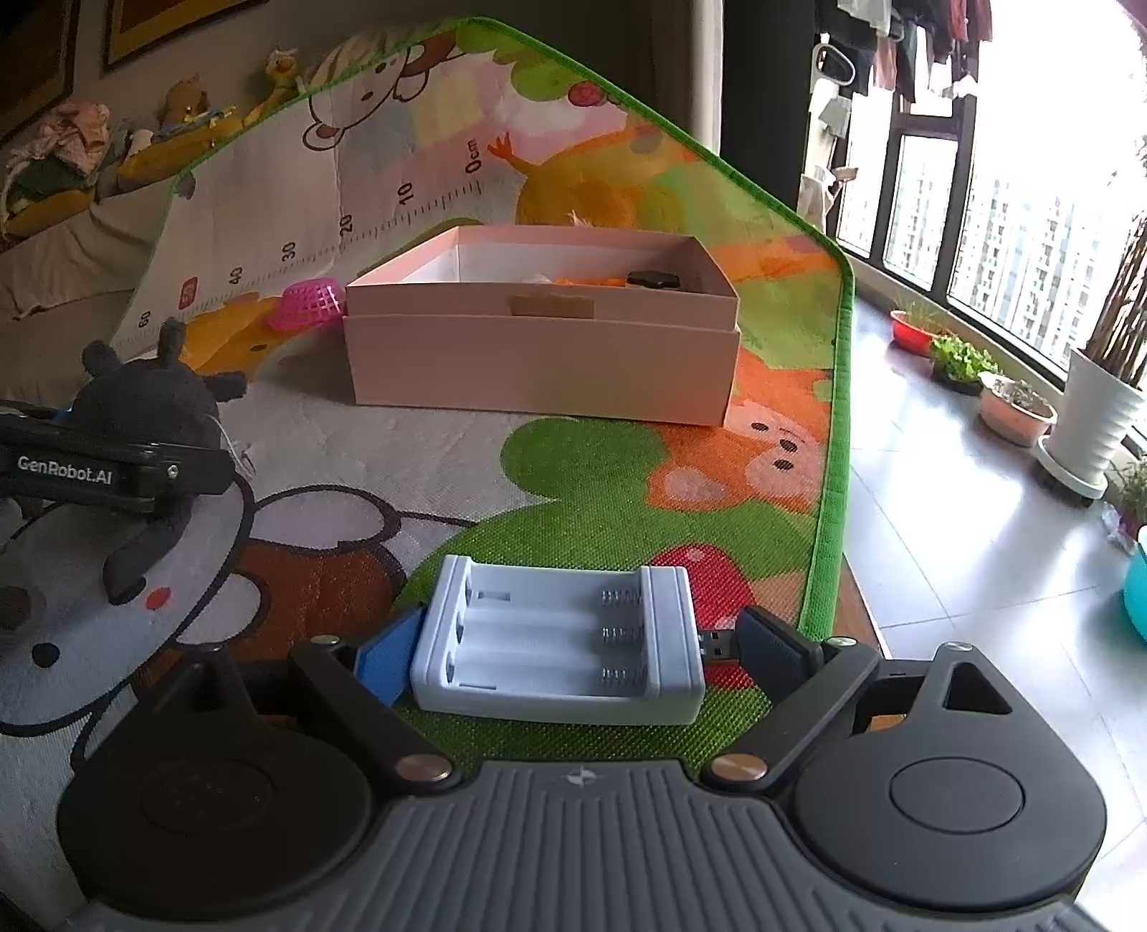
If I'm looking through this camera, how far away is the white battery holder at (560, 649)?
12.5 centimeters.
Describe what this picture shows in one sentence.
A black gripper holds a white battery holder above a colourful cartoon mat, with a pink box and a dark plush toy nearby and potted plants by a bright window.
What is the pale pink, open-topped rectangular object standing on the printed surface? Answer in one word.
Box
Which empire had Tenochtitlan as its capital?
The Aztec Empire
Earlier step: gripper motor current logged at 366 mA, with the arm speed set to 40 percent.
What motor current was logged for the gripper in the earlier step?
366 mA
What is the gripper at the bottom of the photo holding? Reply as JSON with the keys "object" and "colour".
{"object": "battery holder with a USB plug", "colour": "white"}
What would a ruler say the white battery holder at (560, 649) is, lengthwise?
6.6 centimeters.
